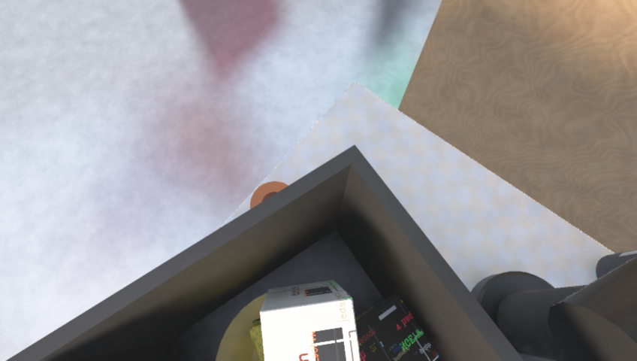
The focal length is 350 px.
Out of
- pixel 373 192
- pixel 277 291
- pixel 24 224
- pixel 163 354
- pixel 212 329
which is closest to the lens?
pixel 373 192

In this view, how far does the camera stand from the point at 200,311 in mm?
377

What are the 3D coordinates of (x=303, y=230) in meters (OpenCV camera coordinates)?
(-0.014, 0.049, 0.348)

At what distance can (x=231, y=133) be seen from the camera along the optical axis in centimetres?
134.4

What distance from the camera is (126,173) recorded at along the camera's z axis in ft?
4.21

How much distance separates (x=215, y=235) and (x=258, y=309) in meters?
0.21

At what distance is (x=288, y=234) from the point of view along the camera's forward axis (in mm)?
323

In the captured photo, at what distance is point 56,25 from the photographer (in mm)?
1520

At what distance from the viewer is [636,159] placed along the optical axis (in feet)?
2.33

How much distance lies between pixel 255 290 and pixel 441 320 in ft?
0.78

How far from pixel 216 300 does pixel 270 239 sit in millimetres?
133

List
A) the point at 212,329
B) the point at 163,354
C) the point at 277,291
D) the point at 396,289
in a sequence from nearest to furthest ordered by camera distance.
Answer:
the point at 277,291 → the point at 396,289 → the point at 163,354 → the point at 212,329

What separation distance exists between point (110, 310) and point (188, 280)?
0.169 feet

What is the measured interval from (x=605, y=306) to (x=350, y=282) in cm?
25.9

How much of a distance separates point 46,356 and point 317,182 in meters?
0.20

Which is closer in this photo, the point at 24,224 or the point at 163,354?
the point at 163,354

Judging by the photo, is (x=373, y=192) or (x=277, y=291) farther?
(x=277, y=291)

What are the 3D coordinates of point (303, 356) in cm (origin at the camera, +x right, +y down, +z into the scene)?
(-1.0, 11.4, 22.9)

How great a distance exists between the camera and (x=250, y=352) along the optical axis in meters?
0.40

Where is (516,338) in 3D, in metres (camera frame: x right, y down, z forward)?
(0.202, 0.161, 0.360)

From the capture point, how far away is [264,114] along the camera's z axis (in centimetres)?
137.4

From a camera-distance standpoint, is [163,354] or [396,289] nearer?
[396,289]

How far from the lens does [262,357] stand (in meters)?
0.33
